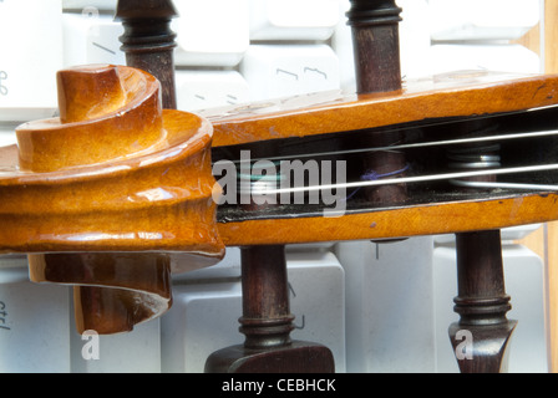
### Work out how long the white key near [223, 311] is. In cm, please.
3.8

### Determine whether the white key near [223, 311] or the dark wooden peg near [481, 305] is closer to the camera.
dark wooden peg

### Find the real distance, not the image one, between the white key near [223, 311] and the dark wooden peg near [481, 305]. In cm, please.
6.3

